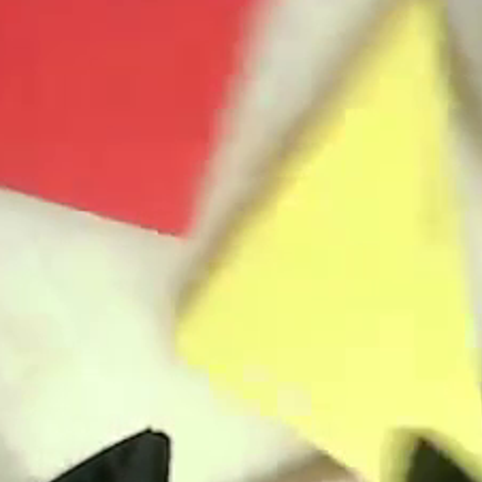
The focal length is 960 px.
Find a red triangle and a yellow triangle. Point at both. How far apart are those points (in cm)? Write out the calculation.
Red triangle: at (65, 77), depth: about 14.0 cm
Yellow triangle: at (329, 316), depth: about 15.7 cm
Gap in the image plane: about 5.4 cm
Depth gap = 15.7 - 14.0 = 1.7 cm
Total distance = sqrt(gap in the image plane^2 + depth gap^2) = sqrt(5.4^2 + 1.7^2) = 5.7 cm
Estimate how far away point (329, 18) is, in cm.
14.4
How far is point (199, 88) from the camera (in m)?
0.141
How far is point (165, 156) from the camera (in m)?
0.145
